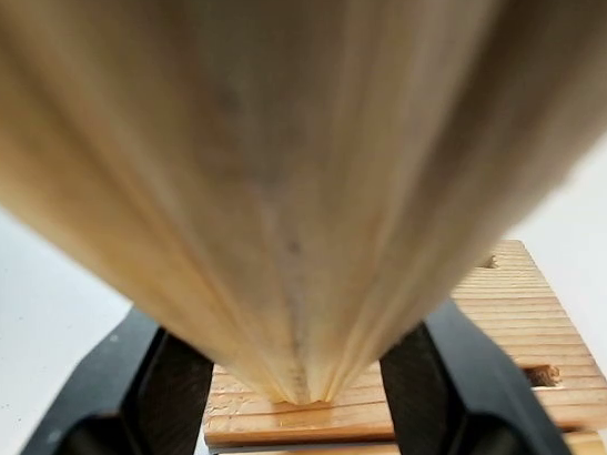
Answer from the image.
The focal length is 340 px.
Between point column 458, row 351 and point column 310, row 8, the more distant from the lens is point column 458, row 351.
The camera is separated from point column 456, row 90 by 4.5 cm.
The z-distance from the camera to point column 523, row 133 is 4.9 cm.
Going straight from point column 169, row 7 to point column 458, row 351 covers 6.8 cm.
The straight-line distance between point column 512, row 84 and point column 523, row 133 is 0.8 cm.
